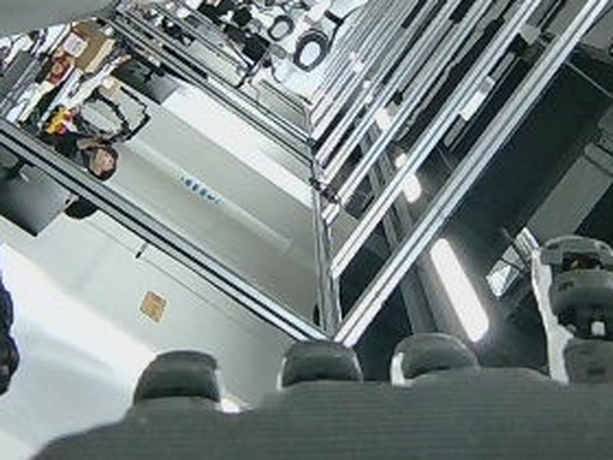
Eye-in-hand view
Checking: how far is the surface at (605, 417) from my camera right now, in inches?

~4.5 in

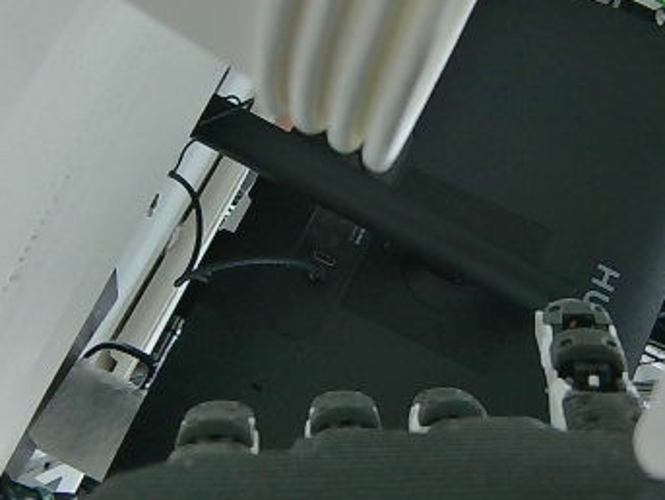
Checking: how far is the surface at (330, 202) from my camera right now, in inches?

~23.7 in

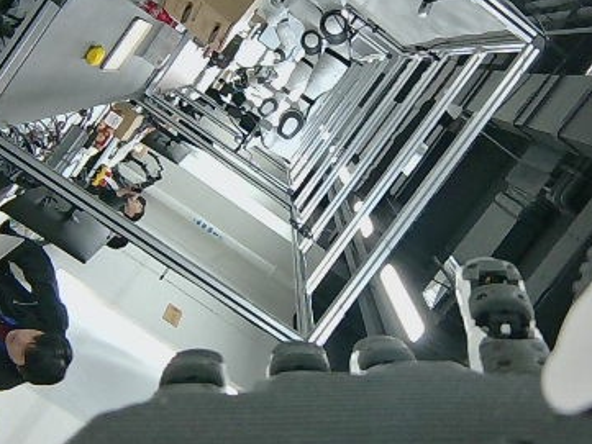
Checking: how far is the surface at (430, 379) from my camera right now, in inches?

~4.9 in

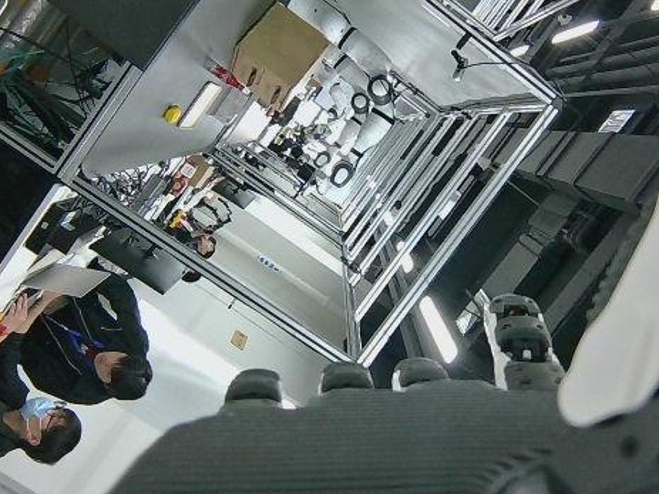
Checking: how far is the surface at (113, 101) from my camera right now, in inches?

~79.4 in

